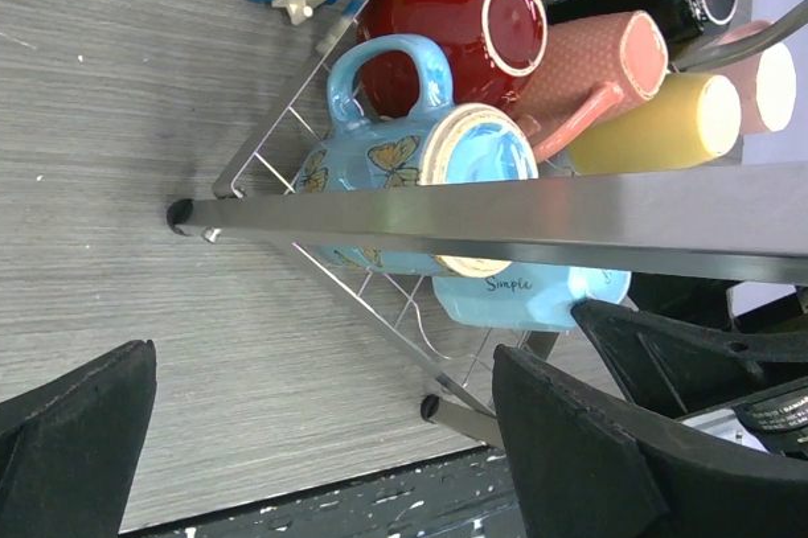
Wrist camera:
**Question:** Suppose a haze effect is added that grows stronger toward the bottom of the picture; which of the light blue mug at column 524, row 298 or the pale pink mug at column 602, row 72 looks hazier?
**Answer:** The light blue mug

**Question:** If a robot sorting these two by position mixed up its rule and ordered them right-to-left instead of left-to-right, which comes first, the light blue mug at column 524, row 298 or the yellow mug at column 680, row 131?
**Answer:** The yellow mug

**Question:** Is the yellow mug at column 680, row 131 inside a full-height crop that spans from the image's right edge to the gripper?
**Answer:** Yes

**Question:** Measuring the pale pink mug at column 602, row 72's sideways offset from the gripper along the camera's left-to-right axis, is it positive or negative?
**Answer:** Positive

